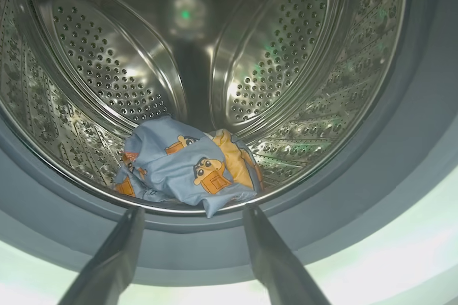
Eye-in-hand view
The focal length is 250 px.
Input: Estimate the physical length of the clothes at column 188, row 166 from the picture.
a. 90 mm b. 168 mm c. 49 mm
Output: b
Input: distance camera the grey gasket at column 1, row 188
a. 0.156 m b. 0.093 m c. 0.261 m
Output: a
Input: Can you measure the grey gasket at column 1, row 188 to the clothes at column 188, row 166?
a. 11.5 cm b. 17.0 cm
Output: b
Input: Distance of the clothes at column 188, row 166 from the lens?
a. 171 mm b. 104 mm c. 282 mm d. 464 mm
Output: c
